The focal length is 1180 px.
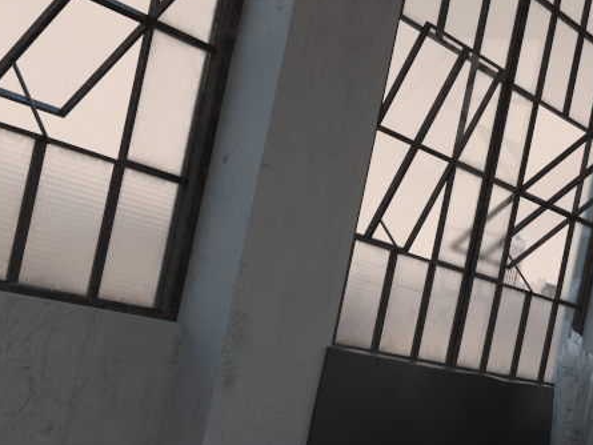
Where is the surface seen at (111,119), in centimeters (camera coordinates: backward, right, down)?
(-1812, -275, -153)

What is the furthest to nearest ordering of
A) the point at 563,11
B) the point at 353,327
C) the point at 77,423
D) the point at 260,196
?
the point at 563,11 > the point at 353,327 > the point at 260,196 > the point at 77,423

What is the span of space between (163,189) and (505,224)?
7.32ft

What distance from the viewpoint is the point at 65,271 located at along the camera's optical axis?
3.66 metres

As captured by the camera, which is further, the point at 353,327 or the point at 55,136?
the point at 55,136

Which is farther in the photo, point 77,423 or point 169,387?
point 169,387

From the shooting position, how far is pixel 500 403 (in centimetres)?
524

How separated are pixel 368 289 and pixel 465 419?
0.75 meters

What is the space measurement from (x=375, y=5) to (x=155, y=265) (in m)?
1.22

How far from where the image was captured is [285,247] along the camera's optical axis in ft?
13.2

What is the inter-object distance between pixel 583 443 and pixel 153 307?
7.78 ft

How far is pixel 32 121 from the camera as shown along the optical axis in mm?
17069

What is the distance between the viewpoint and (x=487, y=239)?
5517 millimetres

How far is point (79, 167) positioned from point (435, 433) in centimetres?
200

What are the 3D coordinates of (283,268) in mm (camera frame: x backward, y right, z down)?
(-4032, -44, 157)

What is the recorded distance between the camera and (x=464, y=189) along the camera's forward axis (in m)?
5.32

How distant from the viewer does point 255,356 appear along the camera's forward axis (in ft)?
13.0

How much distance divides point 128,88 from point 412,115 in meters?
13.8

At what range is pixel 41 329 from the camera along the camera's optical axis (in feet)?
11.5

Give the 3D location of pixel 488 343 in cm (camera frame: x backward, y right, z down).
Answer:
(-562, 92, 58)

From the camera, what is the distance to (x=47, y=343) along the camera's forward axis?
3.54m

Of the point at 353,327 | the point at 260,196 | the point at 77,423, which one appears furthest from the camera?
the point at 353,327
